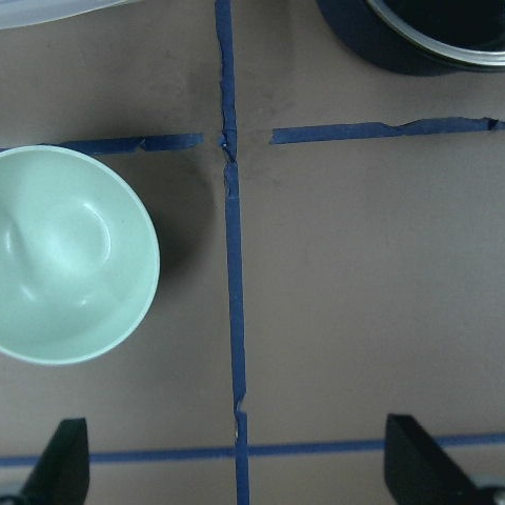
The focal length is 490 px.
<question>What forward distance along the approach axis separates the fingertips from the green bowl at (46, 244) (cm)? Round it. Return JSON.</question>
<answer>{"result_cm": 19}</answer>
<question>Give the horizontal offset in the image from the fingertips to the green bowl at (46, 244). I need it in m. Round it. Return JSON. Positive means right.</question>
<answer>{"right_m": -0.12}</answer>
